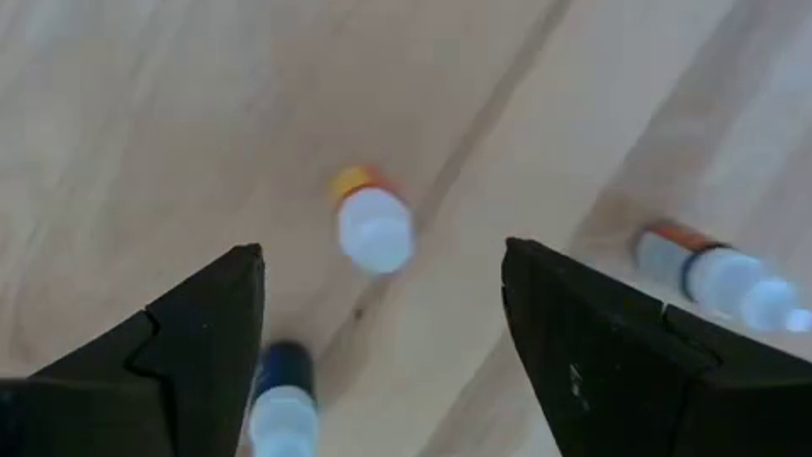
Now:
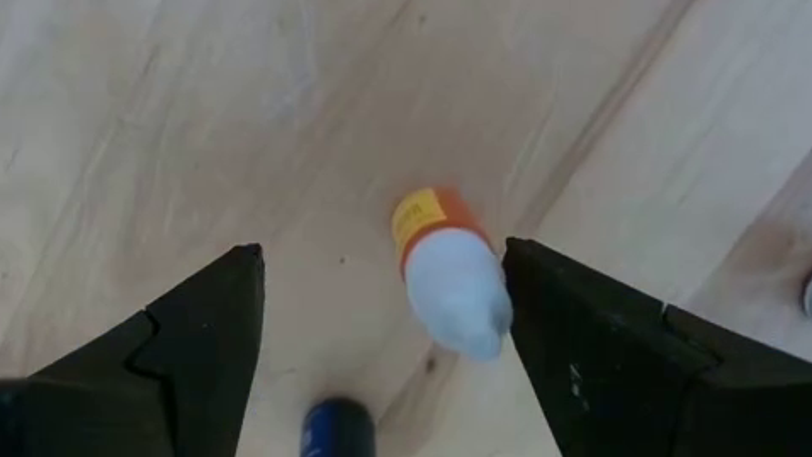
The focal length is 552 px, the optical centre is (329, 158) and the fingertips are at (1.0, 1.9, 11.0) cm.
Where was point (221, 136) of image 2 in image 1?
[194, 124]
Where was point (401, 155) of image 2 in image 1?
[337, 140]
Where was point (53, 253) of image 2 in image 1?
[46, 222]
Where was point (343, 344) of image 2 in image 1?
[289, 296]
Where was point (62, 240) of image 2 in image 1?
[54, 210]
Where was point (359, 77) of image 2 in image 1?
[305, 77]
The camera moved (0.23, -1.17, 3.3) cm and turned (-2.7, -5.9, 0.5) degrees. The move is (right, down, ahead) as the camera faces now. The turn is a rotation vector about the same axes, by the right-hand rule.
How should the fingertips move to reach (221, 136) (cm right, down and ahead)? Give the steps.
Match in image 1: (194, 124)
Lens distortion: small
Corrected for the turn = (194, 124) rotated by (2.7, 5.9, -0.5) degrees = (252, 100)
Disparity in y = 100 - 136 = -36 px
Pixels from centre = 100 - 158 = -58 px
Depth = (focal length · move down - pixels from centre · move ahead) / disparity = (552 · (-1.17) - (-58) · 3.3) / (-36) = (-645.84 - (-191.4)) / (-36) = -454.44 / (-36) = 12.6 cm
Right of the camera = (x - centre x) · depth / focal length = (221 - 329) · 12.6 / 552 = -2.5 cm
Down from the camera = (y - centre y) · depth / focal length = (136 - 158) · 12.6 / 552 = -0.5 cm
Offset = (right, down, depth) - fingertips = (-2.5, -0.5, 12.6) - (1.0, 1.9, 11.0) = (-3.5, -2.4, 1.6) cm
Would closing now pinch that exact spot? no
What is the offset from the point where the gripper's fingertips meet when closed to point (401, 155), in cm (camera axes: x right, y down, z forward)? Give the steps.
Match in image 1: (337, 140)
Lens distortion: small
Corrected for the turn = (337, 140) rotated by (2.7, 5.9, -0.5) degrees = (394, 113)
Disparity in y = 113 - 155 = -42 px
Pixels from centre = 113 - 158 = -45 px
Depth = (focal length · move down - pixels from centre · move ahead) / disparity = (552 · (-1.17) - (-45) · 3.3) / (-42) = (-645.84 - (-148.5)) / (-42) = -497.34 / (-42) = 11.8 cm
Right of the camera = (x - centre x) · depth / focal length = (401 - 329) · 11.8 / 552 = 1.5 cm
Down from the camera = (y - centre y) · depth / focal length = (155 - 158) · 11.8 / 552 = -0.1 cm
Offset = (right, down, depth) - fingertips = (1.5, -0.1, 11.8) - (1.0, 1.9, 11.0) = (0.5, -2.0, 0.8) cm
Would closing now pinch that exact spot? no
